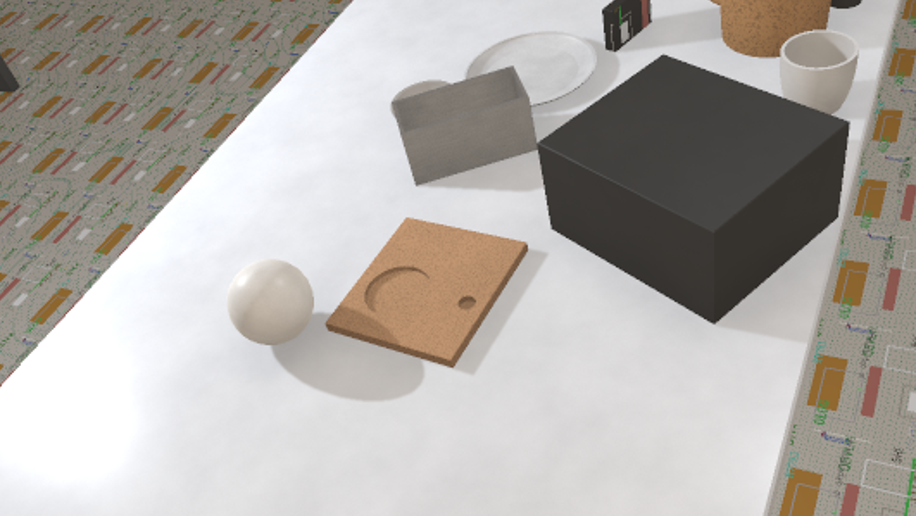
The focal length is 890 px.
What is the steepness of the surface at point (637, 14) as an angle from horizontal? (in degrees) 90°.
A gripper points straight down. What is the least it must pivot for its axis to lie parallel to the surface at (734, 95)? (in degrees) 90°.
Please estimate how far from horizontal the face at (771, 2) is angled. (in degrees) 89°.
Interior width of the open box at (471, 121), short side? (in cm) 5 cm.
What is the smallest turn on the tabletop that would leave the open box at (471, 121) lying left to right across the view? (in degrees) 12°.
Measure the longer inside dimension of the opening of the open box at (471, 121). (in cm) 11 cm.
